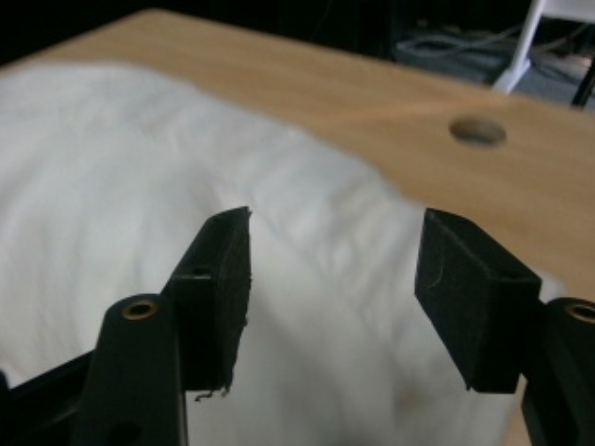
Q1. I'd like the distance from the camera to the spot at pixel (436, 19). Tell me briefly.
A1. It's about 2122 millimetres away.

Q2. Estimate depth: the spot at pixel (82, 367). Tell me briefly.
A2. 66 millimetres.

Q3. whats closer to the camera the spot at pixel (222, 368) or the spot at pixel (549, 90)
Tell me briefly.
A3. The spot at pixel (222, 368).

